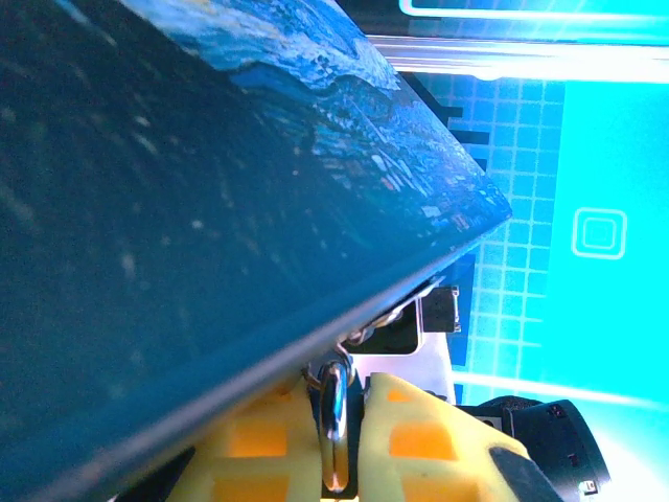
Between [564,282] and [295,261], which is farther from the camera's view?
[564,282]

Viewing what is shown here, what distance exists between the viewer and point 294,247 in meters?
0.06

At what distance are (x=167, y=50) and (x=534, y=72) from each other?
27.59 inches

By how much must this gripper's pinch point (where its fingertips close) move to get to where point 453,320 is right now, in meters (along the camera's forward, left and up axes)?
(0.115, -0.060, -0.002)

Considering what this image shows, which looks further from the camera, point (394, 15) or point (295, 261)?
point (394, 15)

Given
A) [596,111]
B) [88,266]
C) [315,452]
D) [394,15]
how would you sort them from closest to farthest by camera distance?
[88,266] < [315,452] < [394,15] < [596,111]

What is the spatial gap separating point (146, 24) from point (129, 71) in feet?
0.04

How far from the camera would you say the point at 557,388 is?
61.0 cm

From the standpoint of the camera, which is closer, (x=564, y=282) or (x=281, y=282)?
(x=281, y=282)

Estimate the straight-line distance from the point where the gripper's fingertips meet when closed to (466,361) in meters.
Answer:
0.59

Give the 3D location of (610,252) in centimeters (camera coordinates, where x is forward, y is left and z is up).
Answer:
(61.1, -42.0, -0.3)

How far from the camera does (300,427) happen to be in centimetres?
6.9

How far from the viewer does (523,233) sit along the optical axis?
631 mm

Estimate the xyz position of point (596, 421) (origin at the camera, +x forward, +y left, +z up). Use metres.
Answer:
(0.600, -0.390, -0.256)

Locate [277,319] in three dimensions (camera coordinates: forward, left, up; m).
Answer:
(0.054, 0.008, -0.009)

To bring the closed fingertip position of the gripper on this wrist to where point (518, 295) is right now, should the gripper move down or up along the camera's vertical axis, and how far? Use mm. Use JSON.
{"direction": "down", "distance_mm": 35}

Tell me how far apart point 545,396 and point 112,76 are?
70.2cm

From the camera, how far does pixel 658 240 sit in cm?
60.2

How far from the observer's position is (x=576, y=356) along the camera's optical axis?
609mm

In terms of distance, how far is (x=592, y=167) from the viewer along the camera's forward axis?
24.51 inches

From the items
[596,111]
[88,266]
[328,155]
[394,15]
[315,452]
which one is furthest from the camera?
[596,111]

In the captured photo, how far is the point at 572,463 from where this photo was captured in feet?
0.71

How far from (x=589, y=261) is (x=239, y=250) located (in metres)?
0.69

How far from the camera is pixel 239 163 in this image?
64mm

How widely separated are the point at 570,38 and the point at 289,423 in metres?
0.72

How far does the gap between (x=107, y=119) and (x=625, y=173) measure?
74.4 cm

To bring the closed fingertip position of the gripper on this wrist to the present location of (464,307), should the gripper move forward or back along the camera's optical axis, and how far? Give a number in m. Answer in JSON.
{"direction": "forward", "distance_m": 0.542}
